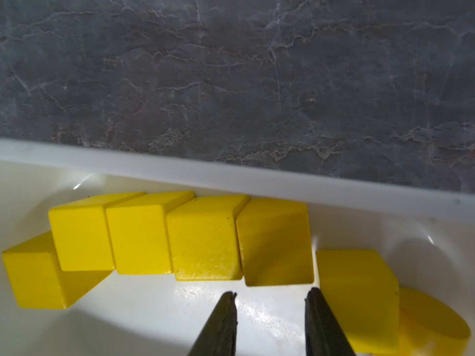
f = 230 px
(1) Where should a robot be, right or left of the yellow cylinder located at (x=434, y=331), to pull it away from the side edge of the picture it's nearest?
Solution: left
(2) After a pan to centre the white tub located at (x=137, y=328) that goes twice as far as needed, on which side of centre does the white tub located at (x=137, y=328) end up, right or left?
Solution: right
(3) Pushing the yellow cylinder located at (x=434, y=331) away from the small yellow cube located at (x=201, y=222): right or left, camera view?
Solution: right
